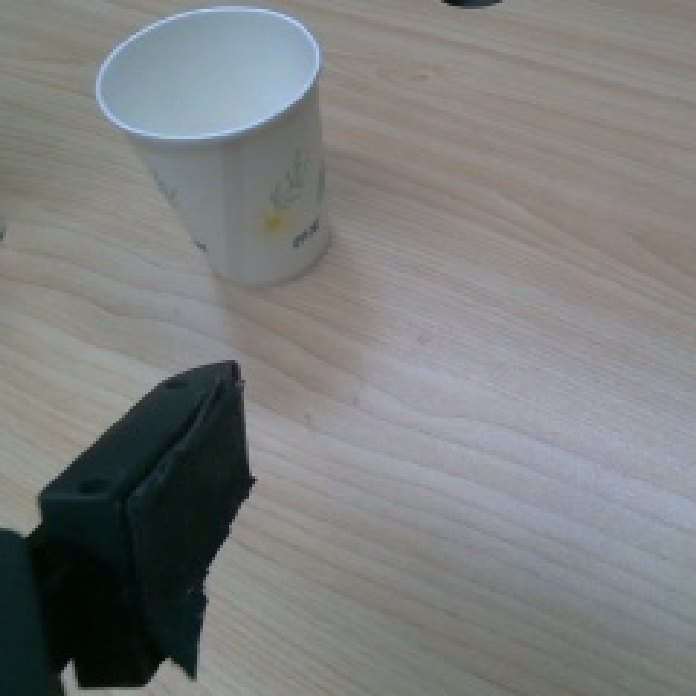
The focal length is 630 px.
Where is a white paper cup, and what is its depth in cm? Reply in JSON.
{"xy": [207, 79], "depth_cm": 23.2}
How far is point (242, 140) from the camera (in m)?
0.189
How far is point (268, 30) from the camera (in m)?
0.219
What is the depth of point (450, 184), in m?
0.287
